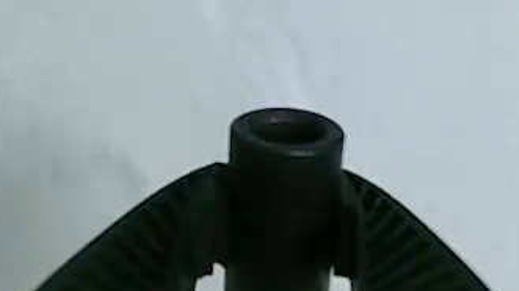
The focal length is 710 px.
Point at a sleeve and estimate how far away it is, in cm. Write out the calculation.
Location: (286, 183)
Edge pixels: (230, 223), (342, 227)
Size in pixels = √((342 - 230)² + (227 - 223)²) = 112 px
Real size ≈ 2.1 cm
Distance from the camera = focal length × real size / size in pixels = 710 × 2.1 / 112 = 13.3 cm
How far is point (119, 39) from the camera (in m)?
0.27
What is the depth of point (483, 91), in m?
0.27
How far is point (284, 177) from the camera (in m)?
0.12
